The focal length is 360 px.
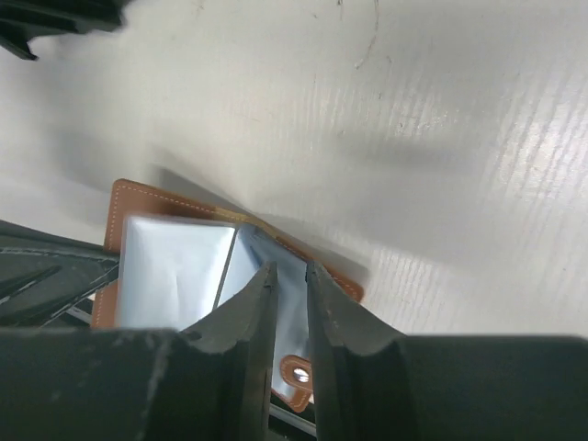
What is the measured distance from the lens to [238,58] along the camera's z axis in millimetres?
192

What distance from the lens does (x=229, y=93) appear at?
0.200 metres

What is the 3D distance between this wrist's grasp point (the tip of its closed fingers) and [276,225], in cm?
6.4

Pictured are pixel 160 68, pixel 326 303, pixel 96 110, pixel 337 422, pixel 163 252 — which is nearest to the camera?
pixel 337 422

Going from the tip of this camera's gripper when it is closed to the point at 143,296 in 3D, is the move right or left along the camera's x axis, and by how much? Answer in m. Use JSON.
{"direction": "left", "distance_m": 0.080}

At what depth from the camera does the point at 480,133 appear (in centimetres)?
15.4

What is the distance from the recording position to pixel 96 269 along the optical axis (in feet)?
0.691

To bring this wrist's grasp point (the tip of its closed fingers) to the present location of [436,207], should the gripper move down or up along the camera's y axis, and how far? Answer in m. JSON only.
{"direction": "up", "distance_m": 0.025}

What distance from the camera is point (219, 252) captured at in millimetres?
194

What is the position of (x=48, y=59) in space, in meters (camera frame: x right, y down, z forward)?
(-0.171, -0.113, 0.251)

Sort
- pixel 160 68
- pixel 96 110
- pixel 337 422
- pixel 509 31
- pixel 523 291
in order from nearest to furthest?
pixel 337 422 < pixel 509 31 < pixel 523 291 < pixel 160 68 < pixel 96 110

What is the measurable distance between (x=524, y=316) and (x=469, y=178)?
7.0cm

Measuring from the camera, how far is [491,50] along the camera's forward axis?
14.4 cm

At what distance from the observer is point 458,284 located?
0.178 metres

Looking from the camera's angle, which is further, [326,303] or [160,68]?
[160,68]

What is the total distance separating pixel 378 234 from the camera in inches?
7.41

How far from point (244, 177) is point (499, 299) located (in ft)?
0.479

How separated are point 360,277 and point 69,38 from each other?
241 mm

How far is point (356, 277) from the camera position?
0.656 ft

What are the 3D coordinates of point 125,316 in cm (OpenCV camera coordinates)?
(-9.7, 5.3, 20.6)

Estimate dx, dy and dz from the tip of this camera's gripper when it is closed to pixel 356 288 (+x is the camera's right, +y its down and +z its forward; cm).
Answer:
(3.5, 1.8, 4.8)

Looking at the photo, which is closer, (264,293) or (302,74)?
(264,293)

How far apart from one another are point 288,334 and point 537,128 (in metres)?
0.150

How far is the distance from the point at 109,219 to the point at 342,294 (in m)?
0.163

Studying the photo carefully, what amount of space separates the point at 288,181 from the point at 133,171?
119 millimetres

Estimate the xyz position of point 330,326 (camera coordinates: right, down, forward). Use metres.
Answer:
(0.008, 0.023, 0.082)

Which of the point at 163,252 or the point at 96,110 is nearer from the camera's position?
the point at 163,252
